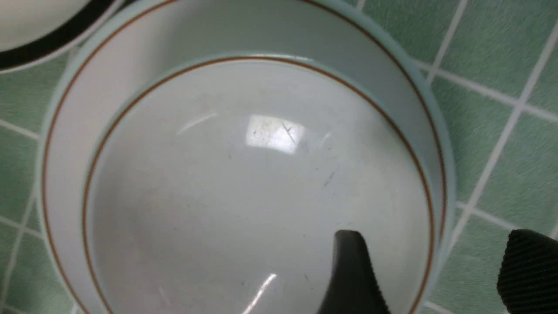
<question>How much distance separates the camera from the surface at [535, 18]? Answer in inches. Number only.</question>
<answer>6.0</answer>
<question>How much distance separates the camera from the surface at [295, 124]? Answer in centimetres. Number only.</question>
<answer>16.4</answer>
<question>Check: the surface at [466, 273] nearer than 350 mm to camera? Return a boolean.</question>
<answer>True</answer>
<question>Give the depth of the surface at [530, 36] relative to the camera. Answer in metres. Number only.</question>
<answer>0.155</answer>
